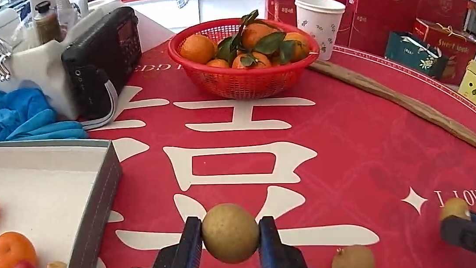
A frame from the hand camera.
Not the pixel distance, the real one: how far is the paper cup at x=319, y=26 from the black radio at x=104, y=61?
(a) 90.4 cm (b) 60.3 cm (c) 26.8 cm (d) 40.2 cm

(c) 26.8 cm

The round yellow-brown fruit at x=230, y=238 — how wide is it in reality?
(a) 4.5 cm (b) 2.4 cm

(b) 2.4 cm

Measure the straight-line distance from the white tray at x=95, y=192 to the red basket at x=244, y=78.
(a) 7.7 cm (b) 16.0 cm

(b) 16.0 cm

